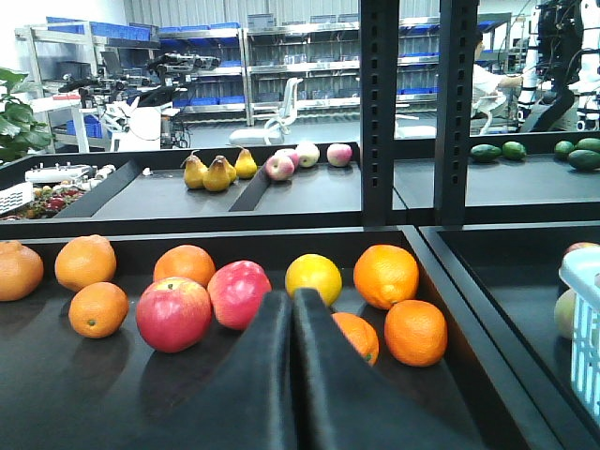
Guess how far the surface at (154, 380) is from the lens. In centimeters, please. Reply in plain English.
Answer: In camera coordinates, the surface at (154, 380) has a depth of 55.5 cm.
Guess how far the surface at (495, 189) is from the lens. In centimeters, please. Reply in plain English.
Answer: In camera coordinates, the surface at (495, 189) has a depth of 117.9 cm.
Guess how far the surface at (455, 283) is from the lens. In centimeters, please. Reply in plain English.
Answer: In camera coordinates, the surface at (455, 283) has a depth of 61.2 cm.
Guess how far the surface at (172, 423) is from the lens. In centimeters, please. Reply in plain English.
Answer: In camera coordinates, the surface at (172, 423) has a depth of 6.4 cm.
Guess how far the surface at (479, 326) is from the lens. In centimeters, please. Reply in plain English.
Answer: In camera coordinates, the surface at (479, 326) has a depth of 51.4 cm.
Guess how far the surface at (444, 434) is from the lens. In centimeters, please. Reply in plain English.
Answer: In camera coordinates, the surface at (444, 434) has a depth of 6.1 cm.
